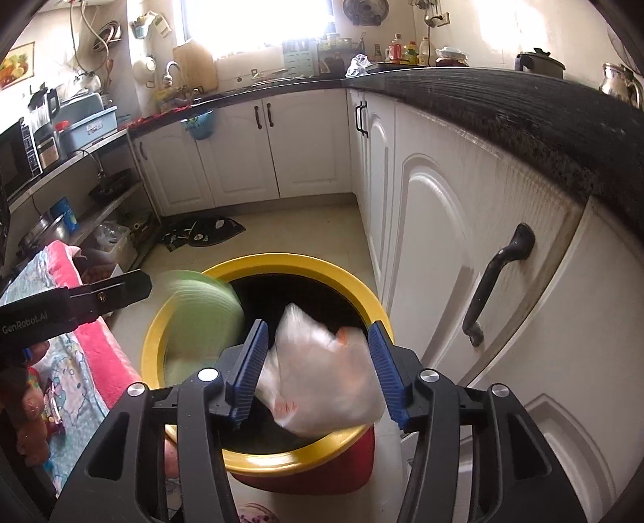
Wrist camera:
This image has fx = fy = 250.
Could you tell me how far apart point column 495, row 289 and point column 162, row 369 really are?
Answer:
0.324 meters
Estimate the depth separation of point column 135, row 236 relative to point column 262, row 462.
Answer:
0.998 meters
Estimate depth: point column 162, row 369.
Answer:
0.211 meters
